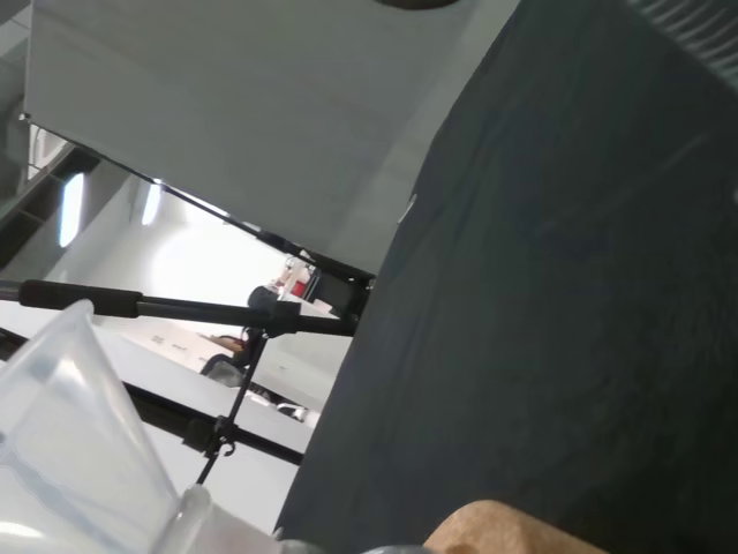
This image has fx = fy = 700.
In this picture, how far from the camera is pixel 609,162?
27.8 cm
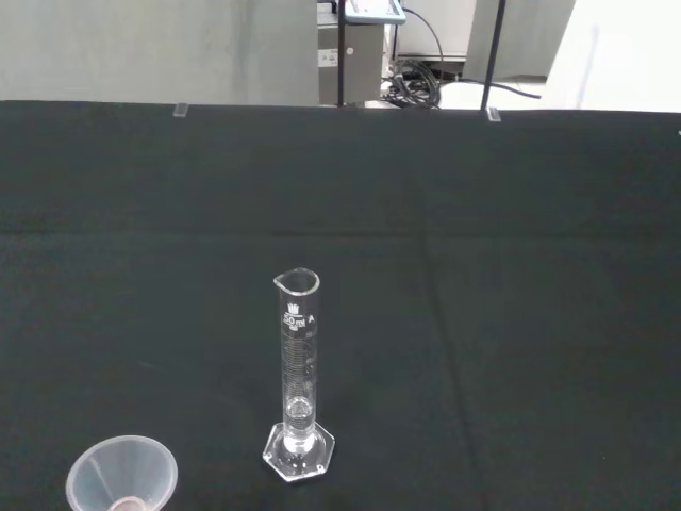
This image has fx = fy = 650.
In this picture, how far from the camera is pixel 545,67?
237.8 cm
